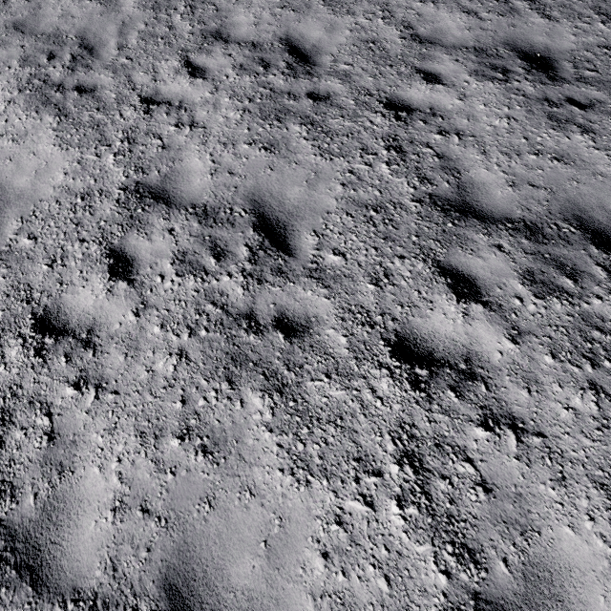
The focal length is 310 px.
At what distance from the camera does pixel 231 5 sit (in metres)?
6.52

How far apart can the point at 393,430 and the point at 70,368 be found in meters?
3.48

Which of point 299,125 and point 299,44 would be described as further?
point 299,44

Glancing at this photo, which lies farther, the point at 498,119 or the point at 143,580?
the point at 498,119

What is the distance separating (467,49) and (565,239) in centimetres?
438

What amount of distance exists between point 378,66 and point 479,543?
272 inches

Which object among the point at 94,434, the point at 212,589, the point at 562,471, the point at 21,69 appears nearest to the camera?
the point at 212,589

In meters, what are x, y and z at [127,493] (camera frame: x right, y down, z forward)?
(-1.64, 1.72, 2.81)

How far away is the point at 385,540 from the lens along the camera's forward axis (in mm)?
2543

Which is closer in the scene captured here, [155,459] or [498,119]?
[155,459]

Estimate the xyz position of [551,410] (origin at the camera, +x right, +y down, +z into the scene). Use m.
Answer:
(2.30, 0.98, 2.85)

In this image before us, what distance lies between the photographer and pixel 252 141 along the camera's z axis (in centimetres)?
471

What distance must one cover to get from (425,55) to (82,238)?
6.52 metres

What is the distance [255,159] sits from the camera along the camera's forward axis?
14.9 ft

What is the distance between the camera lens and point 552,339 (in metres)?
3.15

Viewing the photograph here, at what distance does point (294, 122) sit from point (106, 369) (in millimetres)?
4407

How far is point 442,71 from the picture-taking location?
5.35m

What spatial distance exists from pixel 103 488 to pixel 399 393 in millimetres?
2932

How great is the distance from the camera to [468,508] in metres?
2.59

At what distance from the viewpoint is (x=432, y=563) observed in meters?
2.46

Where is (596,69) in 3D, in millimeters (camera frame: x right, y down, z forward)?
(5007, -4070, 5262)

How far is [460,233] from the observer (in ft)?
12.5

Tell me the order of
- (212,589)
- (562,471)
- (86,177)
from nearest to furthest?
(212,589) → (562,471) → (86,177)
